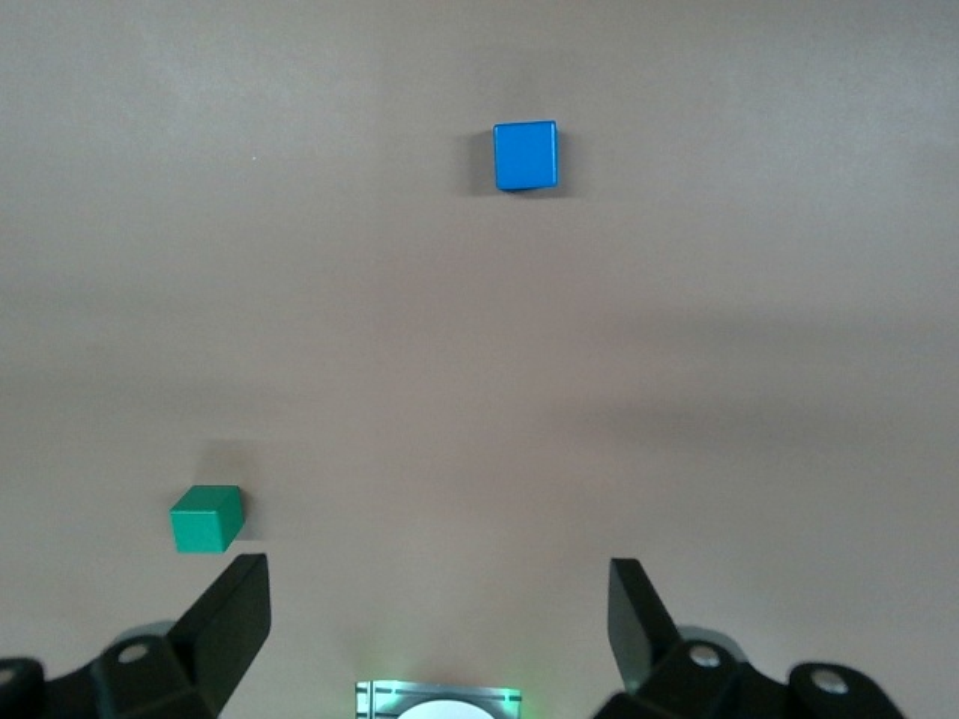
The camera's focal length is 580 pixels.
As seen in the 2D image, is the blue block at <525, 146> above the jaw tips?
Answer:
Yes
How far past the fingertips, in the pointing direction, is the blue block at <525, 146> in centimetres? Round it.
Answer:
32 cm
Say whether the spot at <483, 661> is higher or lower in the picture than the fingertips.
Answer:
Lower
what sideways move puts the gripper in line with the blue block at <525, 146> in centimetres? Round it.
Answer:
5 cm to the right
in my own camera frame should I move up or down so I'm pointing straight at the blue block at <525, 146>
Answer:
Up
